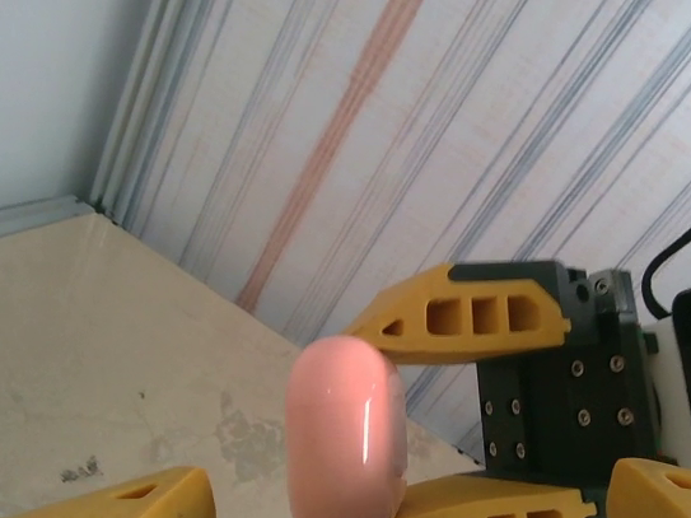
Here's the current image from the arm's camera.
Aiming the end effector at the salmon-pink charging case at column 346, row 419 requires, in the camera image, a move up.
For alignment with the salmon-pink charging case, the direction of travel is left.
